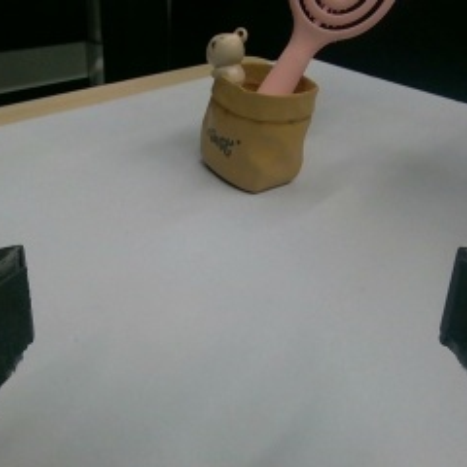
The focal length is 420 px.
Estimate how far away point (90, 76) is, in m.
1.949
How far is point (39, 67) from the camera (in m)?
1.773
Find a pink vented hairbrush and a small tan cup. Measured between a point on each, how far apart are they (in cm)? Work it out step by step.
Pink vented hairbrush: pixel (327, 20), depth ≈ 28.4 cm
Small tan cup: pixel (253, 125), depth ≈ 29.3 cm
Offset in the image plane ≈ 8.5 cm
Depth offset = 29.3 - 28.4 = 0.9 cm
Straight-line distance = √(offset in the image plane² + depth offset²) = √(8.5² + 0.9²) = 8.5 cm
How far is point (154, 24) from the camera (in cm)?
200.9
